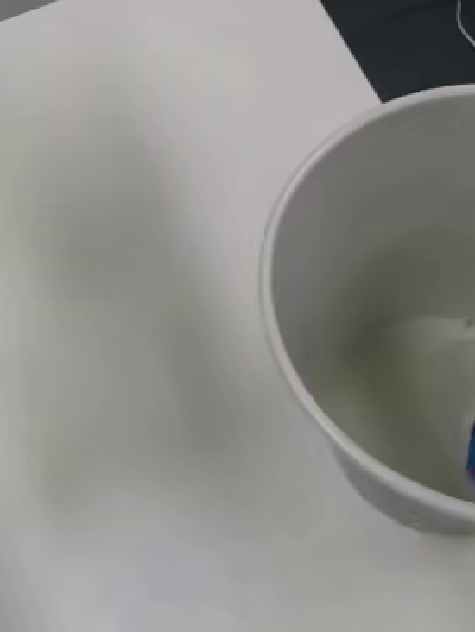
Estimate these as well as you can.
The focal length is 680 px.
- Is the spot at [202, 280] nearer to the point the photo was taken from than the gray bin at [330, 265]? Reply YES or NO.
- NO
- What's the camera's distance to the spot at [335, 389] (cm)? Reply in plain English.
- In this image, the depth of the spot at [335, 389] is roughly 49.9 cm.
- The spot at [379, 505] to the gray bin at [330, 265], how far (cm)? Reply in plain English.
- Straight-line distance, the spot at [379, 505] to the gray bin at [330, 265]: 17.3 cm.
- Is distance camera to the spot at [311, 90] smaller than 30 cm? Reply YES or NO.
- NO
